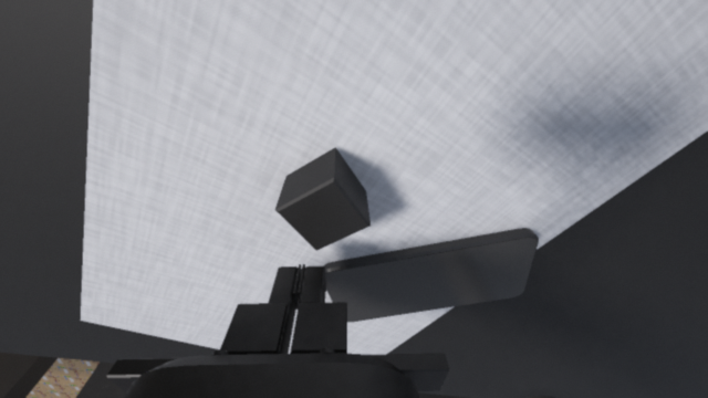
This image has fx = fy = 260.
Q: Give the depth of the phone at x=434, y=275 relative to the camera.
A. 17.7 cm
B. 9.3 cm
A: A. 17.7 cm
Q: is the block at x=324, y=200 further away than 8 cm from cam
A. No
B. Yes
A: B. Yes
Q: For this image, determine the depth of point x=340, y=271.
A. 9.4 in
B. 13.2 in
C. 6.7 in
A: C. 6.7 in
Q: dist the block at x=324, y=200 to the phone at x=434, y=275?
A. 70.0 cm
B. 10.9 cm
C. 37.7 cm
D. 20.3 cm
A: B. 10.9 cm
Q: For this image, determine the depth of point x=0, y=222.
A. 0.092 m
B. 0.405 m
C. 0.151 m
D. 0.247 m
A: C. 0.151 m
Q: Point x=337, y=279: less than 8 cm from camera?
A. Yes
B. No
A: B. No
